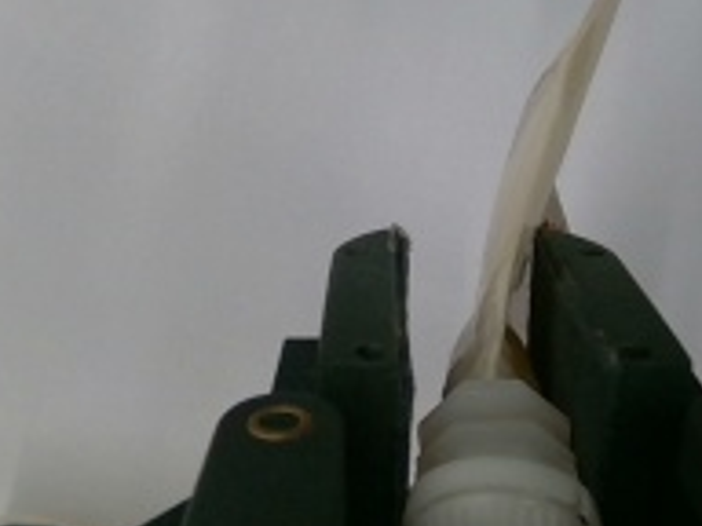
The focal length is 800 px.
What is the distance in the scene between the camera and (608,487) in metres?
0.079

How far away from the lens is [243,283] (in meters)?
0.314

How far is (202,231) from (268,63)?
0.073 metres

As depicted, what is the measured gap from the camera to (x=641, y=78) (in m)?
0.288

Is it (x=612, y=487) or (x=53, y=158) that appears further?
(x=53, y=158)

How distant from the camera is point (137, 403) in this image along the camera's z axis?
318mm

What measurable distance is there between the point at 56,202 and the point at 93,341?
0.201ft

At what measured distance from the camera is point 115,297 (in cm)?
32.5

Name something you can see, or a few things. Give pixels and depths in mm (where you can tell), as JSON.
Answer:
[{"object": "thin cream pouch", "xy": [561, 126]}, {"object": "white tabletop", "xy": [85, 89], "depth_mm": 340}]

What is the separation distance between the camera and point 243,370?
309 mm

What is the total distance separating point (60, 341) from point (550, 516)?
28.9cm

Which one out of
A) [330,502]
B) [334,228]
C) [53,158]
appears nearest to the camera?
[330,502]

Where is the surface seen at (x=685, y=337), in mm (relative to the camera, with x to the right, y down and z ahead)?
(118, 26, 274)

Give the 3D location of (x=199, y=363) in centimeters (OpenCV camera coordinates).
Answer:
(-5.9, 3.9, 31.4)

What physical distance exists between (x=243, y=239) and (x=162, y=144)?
0.054 meters

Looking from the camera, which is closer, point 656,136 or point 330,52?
point 656,136

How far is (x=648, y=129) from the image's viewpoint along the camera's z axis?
0.935 ft

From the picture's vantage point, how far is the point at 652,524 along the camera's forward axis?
0.262 feet
